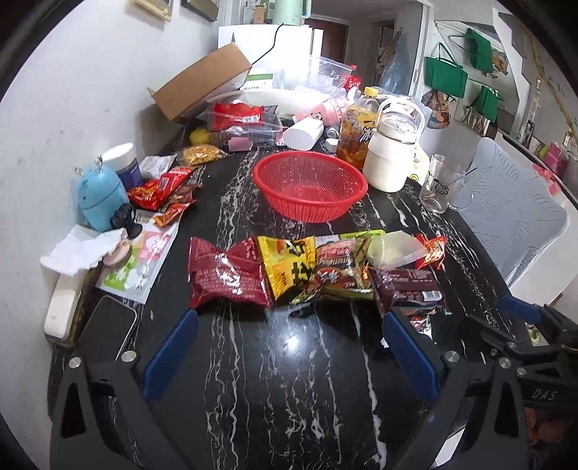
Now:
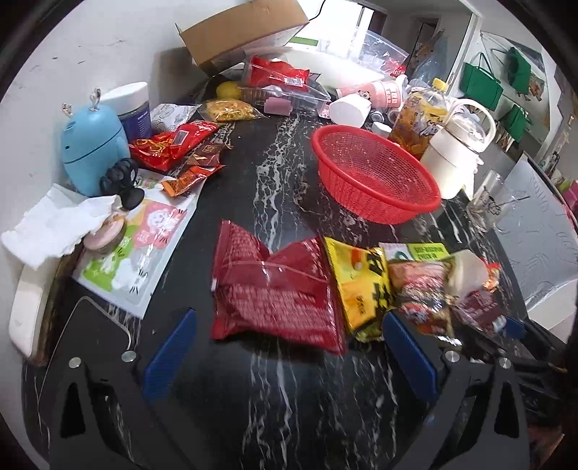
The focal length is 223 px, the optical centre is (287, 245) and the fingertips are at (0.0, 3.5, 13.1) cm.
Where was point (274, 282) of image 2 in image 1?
[221, 265]
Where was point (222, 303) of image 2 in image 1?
[194, 287]
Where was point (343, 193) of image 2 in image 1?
[281, 206]
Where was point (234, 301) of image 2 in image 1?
[198, 280]
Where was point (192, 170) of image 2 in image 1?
[174, 206]
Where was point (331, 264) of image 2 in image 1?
[262, 253]
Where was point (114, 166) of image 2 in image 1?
[119, 209]
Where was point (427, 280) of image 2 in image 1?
[337, 250]
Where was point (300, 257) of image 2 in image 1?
[239, 250]
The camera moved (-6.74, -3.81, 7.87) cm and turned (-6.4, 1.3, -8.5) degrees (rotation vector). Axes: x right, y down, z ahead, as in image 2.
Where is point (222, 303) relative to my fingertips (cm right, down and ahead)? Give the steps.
Match in image 1: (194, 287)
Lens distortion: small
Without the rotation = (194, 287) rotated by (6.4, -1.3, 8.5) degrees = (186, 248)
Shift in y = 248 - 303 = -55 px
Pixels from centre = 248 - 245 = 3 px
Depth = (focal length × move down - pixels from centre × move ahead) / shift = (223 × (-3.81) - 3 × 7.87) / (-55) = (-849.63 - 23.61) / (-55) = -873.24 / (-55) = 15.9 cm
Right of the camera ≈ -4.9 cm
Down from the camera ≈ 4.4 cm
From the fingertips = (right, down, depth) - fingertips = (-4.9, 4.4, 15.9) - (0.0, 3.5, 13.1) = (-4.9, 0.9, 2.8) cm
Would the fingertips close on that exact spot? no
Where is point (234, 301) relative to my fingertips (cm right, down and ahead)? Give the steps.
Match in image 1: (198, 280)
Lens distortion: small
Without the rotation = (198, 280) rotated by (6.4, -1.3, 8.5) degrees = (190, 241)
Shift in y = 241 - 301 = -60 px
Pixels from centre = 241 - 245 = -4 px
Depth = (focal length × move down - pixels from centre × move ahead) / shift = (223 × (-3.81) - (-4) × 7.87) / (-60) = (-849.63 - (-31.48)) / (-60) = -818.15 / (-60) = 13.6 cm
Right of the camera ≈ -3.4 cm
Down from the camera ≈ 3.6 cm
From the fingertips = (right, down, depth) - fingertips = (-3.4, 3.6, 13.6) - (0.0, 3.5, 13.1) = (-3.4, 0.1, 0.5) cm
Would the fingertips close on that exact spot? maybe
